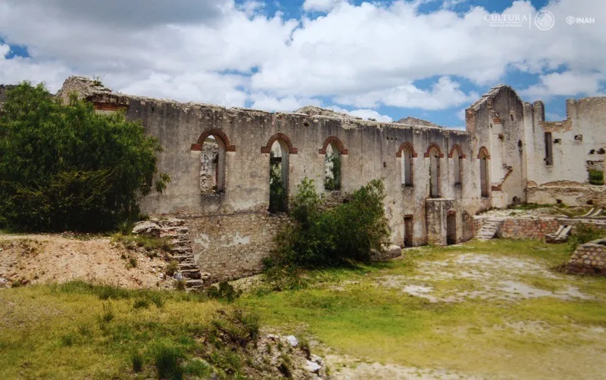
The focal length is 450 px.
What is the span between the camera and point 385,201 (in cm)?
1825

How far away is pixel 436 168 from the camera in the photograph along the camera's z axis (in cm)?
2089

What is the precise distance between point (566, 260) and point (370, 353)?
1134cm

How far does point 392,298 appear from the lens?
37.4 feet

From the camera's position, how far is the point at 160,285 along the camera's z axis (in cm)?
923

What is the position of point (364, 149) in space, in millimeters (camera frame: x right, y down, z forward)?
(2376, -1560, 17469)

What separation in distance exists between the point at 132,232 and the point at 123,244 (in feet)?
2.77

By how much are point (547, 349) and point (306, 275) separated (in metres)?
7.02

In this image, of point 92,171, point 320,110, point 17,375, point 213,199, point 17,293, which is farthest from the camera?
point 320,110

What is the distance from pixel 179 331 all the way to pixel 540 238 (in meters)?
18.9

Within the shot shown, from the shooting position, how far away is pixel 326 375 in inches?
267

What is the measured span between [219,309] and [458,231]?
16.0 meters

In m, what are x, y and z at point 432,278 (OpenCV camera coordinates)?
(3.88, 2.68, 13.64)

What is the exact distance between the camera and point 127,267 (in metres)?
9.19

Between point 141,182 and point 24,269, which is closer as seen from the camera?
point 24,269

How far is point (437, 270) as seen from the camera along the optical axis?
584 inches

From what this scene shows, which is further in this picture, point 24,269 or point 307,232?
point 307,232

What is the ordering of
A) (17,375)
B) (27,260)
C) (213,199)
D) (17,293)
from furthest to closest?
(213,199) > (27,260) > (17,293) > (17,375)

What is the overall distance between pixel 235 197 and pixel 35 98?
5818mm

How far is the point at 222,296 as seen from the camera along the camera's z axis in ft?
33.2

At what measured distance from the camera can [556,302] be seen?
10875 millimetres

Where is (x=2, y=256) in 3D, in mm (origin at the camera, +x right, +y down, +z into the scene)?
(-5517, 1218, 8336)
